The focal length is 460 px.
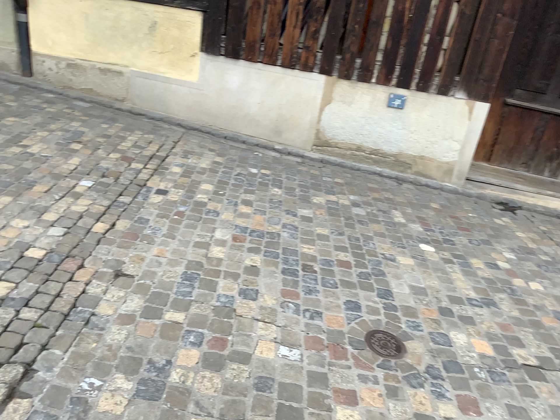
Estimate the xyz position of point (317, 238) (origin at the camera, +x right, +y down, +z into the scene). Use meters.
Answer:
(0.27, 0.18, 2.97)

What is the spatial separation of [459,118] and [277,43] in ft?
5.84

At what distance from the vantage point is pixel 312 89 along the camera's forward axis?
4246 millimetres

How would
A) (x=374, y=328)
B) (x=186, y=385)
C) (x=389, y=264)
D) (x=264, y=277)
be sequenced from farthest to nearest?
(x=389, y=264)
(x=264, y=277)
(x=374, y=328)
(x=186, y=385)

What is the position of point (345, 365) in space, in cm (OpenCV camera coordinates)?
(29, 65, 194)

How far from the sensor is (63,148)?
3.41 metres

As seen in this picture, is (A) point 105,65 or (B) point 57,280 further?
(A) point 105,65

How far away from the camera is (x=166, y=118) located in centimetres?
451

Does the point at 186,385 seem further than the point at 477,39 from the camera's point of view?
No

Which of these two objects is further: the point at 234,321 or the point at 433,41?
the point at 433,41

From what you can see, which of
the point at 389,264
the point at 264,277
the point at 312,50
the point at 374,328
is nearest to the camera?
the point at 374,328

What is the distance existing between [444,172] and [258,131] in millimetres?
1829

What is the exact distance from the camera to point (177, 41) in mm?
4223

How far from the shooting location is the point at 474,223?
146 inches

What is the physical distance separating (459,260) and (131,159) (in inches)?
96.2

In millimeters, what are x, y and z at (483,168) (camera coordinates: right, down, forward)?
(2114, -426, 4719)

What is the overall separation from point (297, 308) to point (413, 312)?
2.02 ft

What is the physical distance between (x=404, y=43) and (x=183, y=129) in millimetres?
2139

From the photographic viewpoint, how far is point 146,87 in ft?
14.6

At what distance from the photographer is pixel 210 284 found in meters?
2.30

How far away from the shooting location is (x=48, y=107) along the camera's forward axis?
13.7 ft

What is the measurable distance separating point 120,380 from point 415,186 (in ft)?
10.9

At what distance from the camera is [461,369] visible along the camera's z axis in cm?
203
